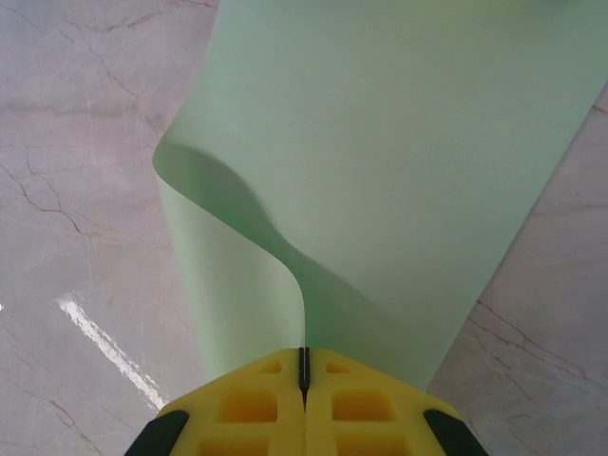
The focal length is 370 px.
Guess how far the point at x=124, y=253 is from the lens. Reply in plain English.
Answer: From the look of it, the point at x=124, y=253 is 12.3cm from the camera.
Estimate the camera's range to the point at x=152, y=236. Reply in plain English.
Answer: Seen from the camera, the point at x=152, y=236 lies at a depth of 11.9cm.
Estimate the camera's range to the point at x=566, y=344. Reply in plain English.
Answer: In camera coordinates, the point at x=566, y=344 has a depth of 8.2cm.
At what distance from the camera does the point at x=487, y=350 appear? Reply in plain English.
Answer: The camera is separated from the point at x=487, y=350 by 8.7cm.
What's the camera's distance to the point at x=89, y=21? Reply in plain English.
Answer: The point at x=89, y=21 appears at a camera distance of 12.3cm.
